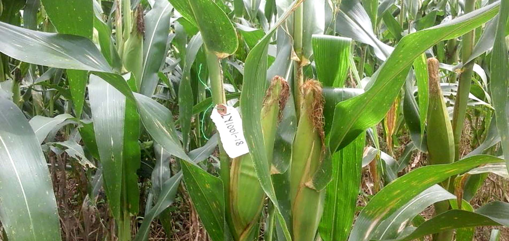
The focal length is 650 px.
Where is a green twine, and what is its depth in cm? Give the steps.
Position in the image: (208, 107)
Opposite edges: (201, 63), (205, 139)
Size in the image = √((205 - 201)² + (139 - 63)²) = 76 px
Real size ≈ 15.0 cm
Depth = focal length × real size / size in the image = 650 × 15.0 / 76 = 128.3 cm
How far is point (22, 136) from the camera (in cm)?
88.1
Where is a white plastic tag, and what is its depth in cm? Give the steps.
Position in the image: (230, 130)
Opposite edges: (220, 104), (240, 155)
Size in the image = √((240 - 220)² + (155 - 104)²) = 55 px
Real size ≈ 8.4 cm
Depth = focal length × real size / size in the image = 650 × 8.4 / 55 = 99.3 cm
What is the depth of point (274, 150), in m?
1.004
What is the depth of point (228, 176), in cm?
100.9
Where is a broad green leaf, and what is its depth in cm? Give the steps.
Position in the image: (109, 136)
Opposite edges: (103, 79), (117, 219)
Size in the image = √((117 - 103)² + (219 - 79)²) = 141 px
Real size ≈ 24.2 cm
Depth = focal length × real size / size in the image = 650 × 24.2 / 141 = 111.6 cm
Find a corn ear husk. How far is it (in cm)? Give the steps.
Position in the image: (439, 131)
Opposite edges: (432, 57), (446, 239)
Size in the image = √((446 - 432)² + (239 - 57)²) = 183 px
Real size ≈ 32.5 cm
Depth = focal length × real size / size in the image = 650 × 32.5 / 183 = 115.4 cm
